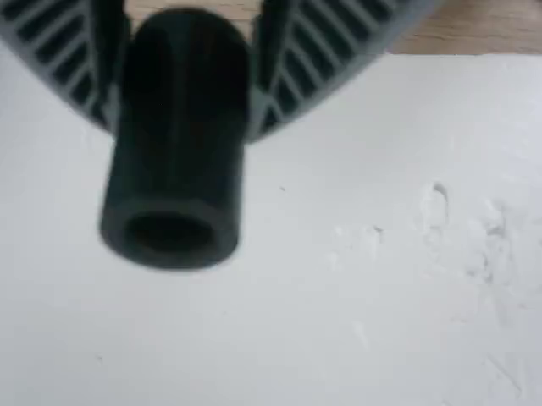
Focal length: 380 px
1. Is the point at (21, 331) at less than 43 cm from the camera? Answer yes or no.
Yes
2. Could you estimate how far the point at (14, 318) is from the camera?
I'd estimate 21.9 cm.
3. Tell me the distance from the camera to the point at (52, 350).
Roughly 22.2 cm.
